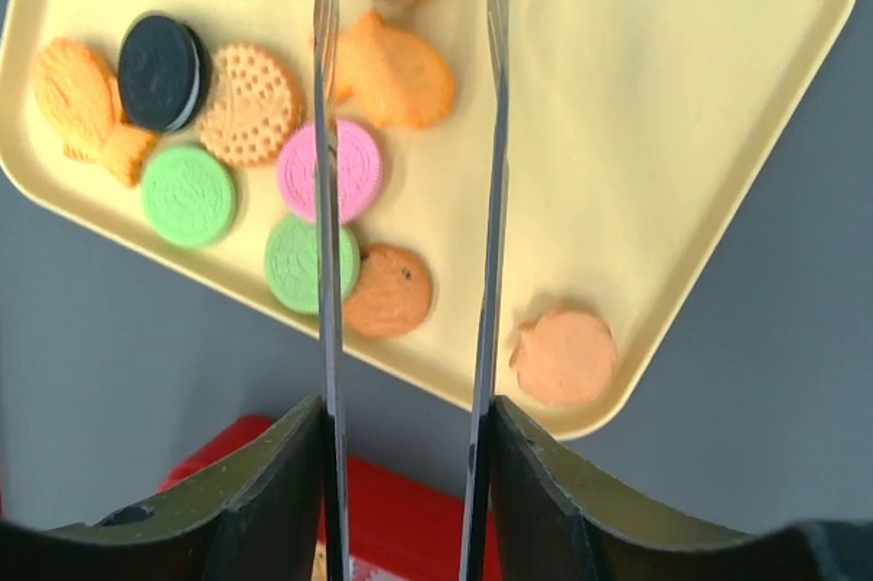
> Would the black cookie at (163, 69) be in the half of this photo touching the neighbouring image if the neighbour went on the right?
no
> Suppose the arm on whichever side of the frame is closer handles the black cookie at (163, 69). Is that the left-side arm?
yes
